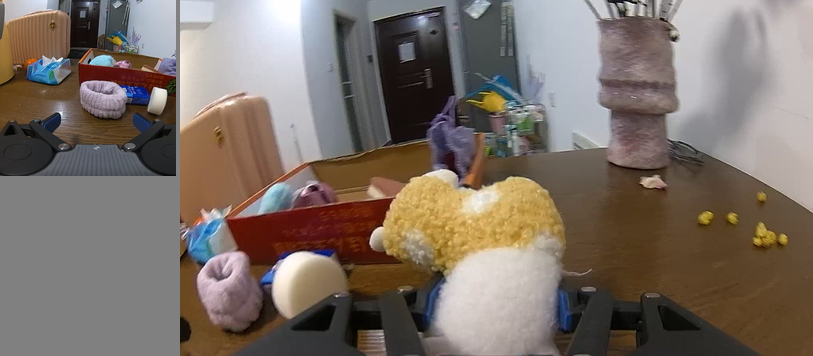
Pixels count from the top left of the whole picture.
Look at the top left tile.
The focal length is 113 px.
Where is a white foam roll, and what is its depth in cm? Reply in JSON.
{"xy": [157, 100], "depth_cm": 20.7}
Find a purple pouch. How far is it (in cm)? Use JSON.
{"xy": [169, 67], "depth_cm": 32.5}
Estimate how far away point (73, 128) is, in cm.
19.3
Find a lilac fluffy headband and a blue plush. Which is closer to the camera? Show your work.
Lilac fluffy headband: pixel (102, 98), depth ≈ 20.9 cm
Blue plush: pixel (102, 60), depth ≈ 31.9 cm
Comparison: 20.9 < 31.9
Closer: lilac fluffy headband
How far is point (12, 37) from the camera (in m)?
0.361
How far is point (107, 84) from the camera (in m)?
0.241
